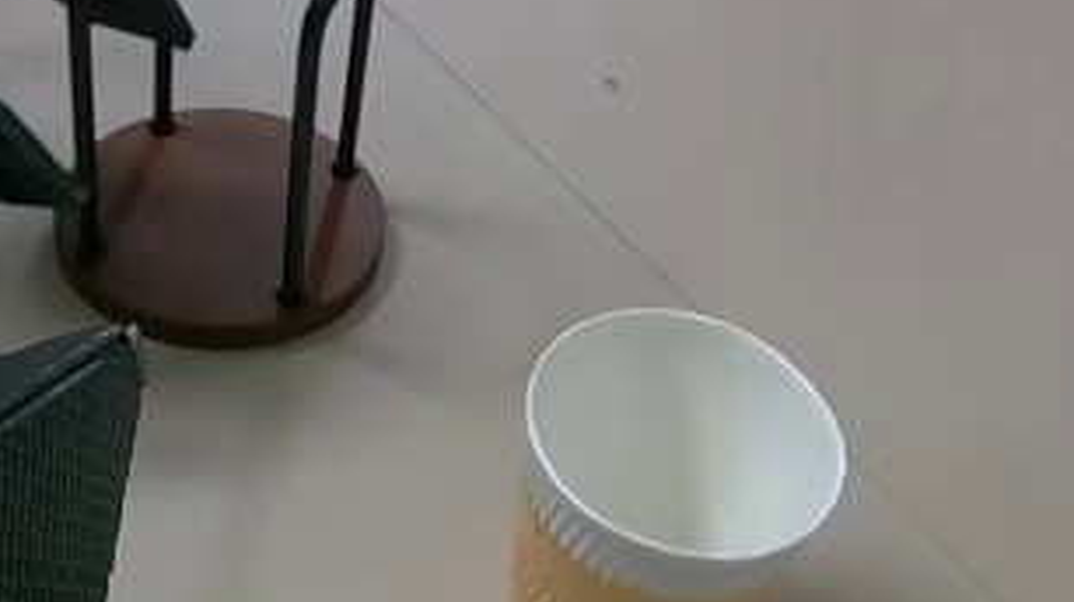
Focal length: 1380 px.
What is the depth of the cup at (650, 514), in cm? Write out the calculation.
Real size ≈ 6.5 cm
Opposite edges: (521, 505), (818, 528)
Size in pixels = √((818 − 521)² + (528 − 505)²) = 298 px
Depth = focal length × real size ÷ size in pixels = 1380 × 6.5 ÷ 298 = 30.1 cm
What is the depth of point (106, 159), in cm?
44.5
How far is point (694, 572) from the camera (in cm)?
28.7
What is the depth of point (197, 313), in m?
0.403
